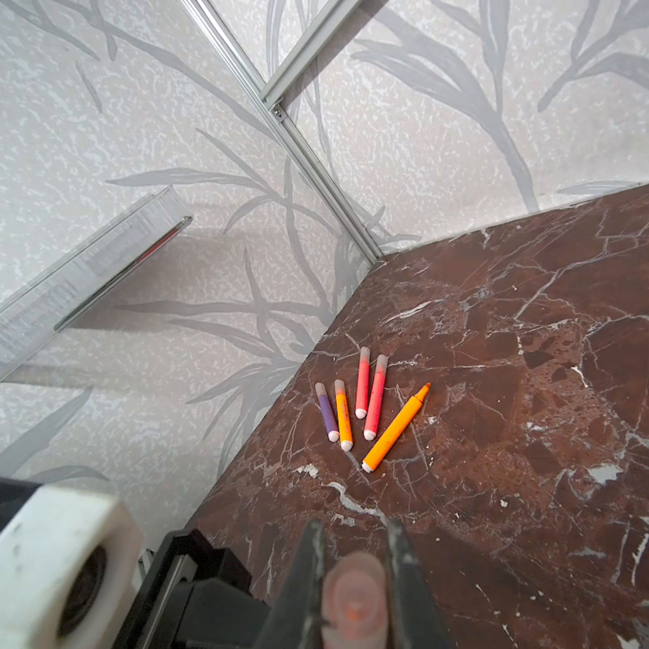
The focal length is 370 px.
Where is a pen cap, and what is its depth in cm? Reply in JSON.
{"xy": [353, 584], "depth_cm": 7.0}
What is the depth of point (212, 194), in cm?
70.3
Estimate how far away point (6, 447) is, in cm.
53.1
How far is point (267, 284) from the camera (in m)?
0.766
